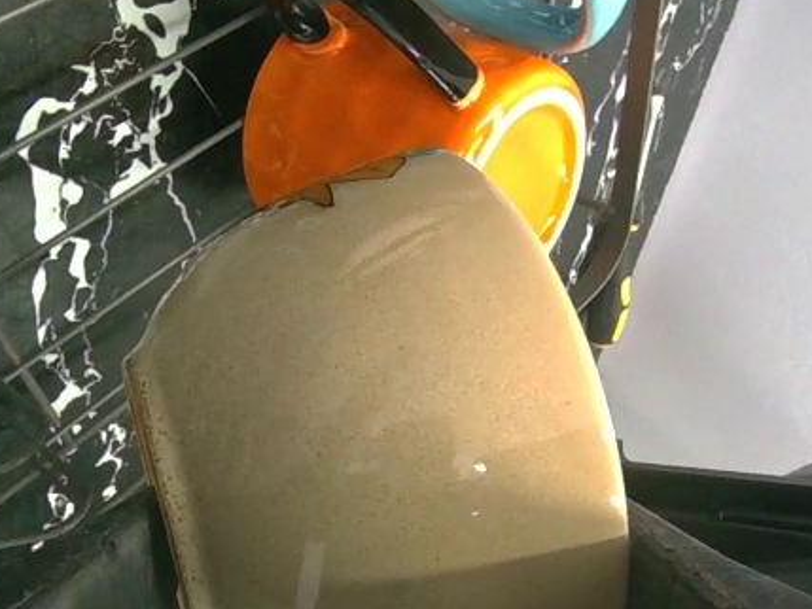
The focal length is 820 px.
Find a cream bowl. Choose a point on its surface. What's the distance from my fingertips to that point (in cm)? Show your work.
Where the fingertips would meet: pixel (382, 504), depth ≈ 14.9 cm
Cream bowl: pixel (385, 381), depth ≈ 11.4 cm
Forward = object depth − fingertip depth = 11.4 − 14.9 = -3.5 cm
Right of the fingertips ≈ 0.1 cm
Down from the fingertips ≈ -2.1 cm
Total distance = √(forward² + right² + down²) = √((-3.5)² + 0.1² + (-2.1)²) = 4.1 cm
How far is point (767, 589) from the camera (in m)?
0.10
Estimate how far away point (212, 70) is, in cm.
28.3
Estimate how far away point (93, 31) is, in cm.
24.4
